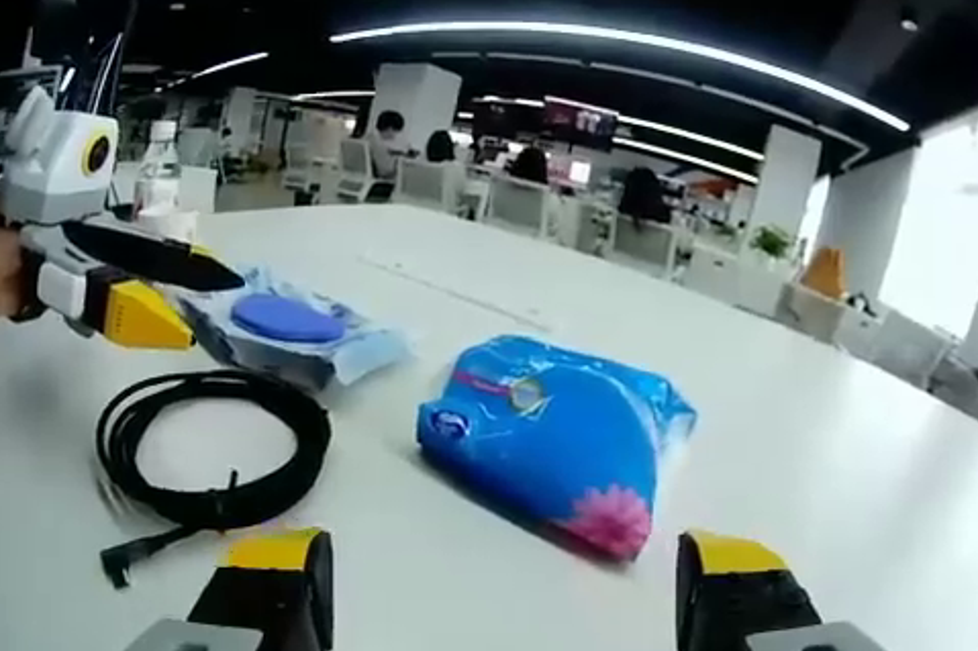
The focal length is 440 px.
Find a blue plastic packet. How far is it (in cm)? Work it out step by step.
Pixel: (554, 431)
Endpoints: (516, 510), (587, 356)
Size in pixels = √((587 − 516)² + (510 − 356)²) = 170 px
Actual size ≈ 8.5 cm
Distance from the camera = focal length × actual size ÷ size in pixels = 440 × 8.5 ÷ 170 = 22.0 cm
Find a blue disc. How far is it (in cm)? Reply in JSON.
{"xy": [274, 317], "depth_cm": 31.6}
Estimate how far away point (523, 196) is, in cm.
283.5
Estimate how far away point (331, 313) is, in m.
0.371
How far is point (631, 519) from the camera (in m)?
0.175
